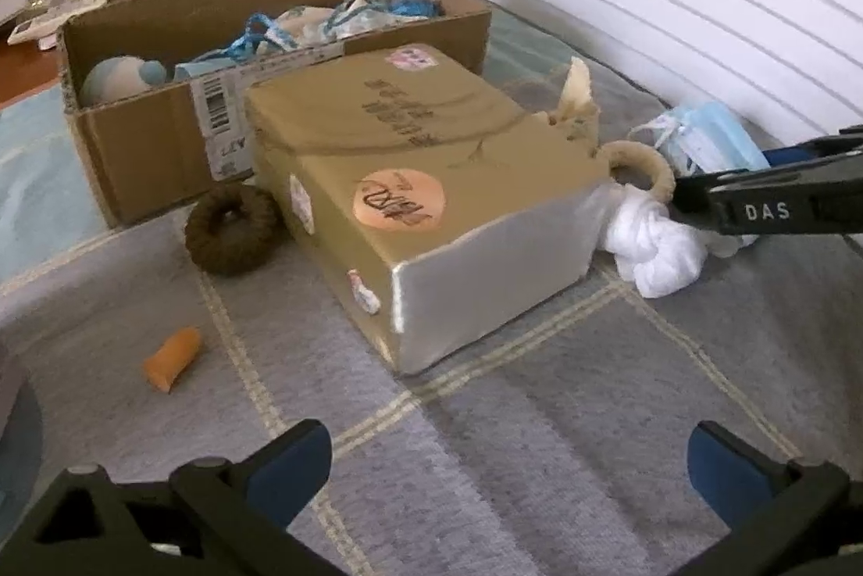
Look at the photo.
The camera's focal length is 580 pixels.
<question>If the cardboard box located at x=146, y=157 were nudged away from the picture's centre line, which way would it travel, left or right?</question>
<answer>left</answer>
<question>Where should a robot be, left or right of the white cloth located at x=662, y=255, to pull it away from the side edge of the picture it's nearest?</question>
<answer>left</answer>
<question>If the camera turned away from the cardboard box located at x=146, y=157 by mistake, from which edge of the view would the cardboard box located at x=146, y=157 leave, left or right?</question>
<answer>left</answer>
